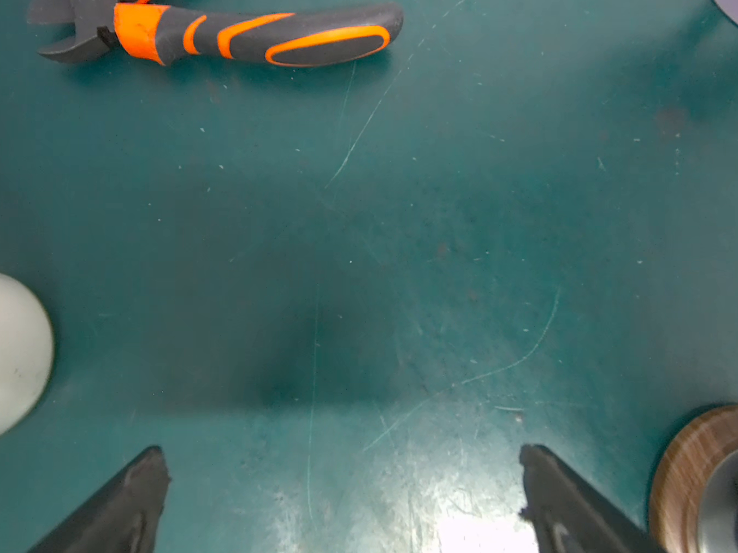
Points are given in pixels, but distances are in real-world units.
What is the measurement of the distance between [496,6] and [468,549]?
0.228 m

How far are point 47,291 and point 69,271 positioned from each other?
0.43 inches

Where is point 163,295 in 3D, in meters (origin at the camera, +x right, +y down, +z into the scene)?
(-0.086, 0.007, 0.148)

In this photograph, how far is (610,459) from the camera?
165 millimetres

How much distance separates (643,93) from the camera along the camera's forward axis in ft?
0.606

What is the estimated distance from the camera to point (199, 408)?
0.146m

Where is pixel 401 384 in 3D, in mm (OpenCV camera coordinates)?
(13, 42, 157)

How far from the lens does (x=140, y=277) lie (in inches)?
5.81

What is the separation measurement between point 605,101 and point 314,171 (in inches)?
5.64

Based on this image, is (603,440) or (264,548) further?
(603,440)

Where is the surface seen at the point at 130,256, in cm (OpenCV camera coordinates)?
(-10.0, -0.8, 14.8)

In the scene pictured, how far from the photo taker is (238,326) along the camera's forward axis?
151 mm

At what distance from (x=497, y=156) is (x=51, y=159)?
0.646 ft

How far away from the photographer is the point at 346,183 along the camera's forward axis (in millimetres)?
162

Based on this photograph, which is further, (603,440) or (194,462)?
(603,440)

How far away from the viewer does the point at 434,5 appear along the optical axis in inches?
6.93

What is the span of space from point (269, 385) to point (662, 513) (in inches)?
6.59

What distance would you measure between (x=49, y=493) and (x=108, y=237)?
9.5 cm

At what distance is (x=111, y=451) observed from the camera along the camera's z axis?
0.460 feet

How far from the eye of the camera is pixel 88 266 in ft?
0.477
